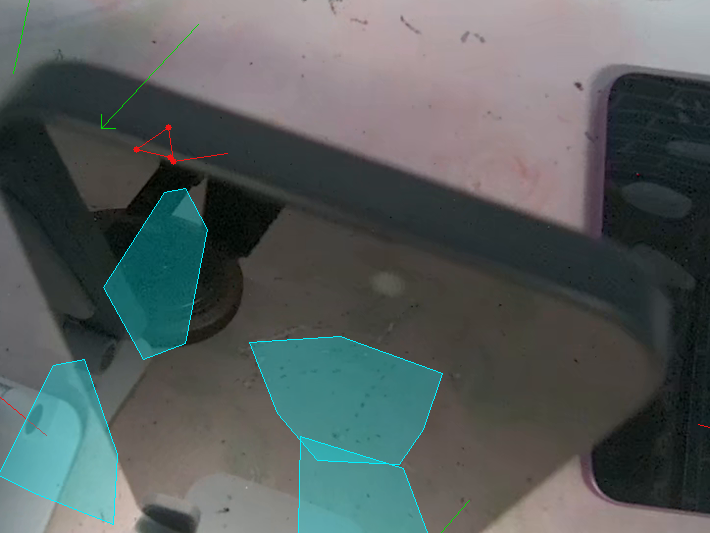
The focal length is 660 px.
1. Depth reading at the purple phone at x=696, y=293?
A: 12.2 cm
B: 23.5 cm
B
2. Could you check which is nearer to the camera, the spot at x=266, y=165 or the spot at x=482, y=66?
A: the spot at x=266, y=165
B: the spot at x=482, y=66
A
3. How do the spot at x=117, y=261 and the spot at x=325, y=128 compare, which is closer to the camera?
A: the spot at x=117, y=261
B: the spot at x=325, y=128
A
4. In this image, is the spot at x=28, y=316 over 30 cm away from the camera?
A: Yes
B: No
B
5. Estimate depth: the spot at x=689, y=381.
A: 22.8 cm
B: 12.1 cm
A
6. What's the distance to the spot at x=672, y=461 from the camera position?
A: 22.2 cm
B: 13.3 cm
A
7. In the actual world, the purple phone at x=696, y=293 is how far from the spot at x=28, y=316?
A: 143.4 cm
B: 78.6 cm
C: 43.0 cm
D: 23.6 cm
D
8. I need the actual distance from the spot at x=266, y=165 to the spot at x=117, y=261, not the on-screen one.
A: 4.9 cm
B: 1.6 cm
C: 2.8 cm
C
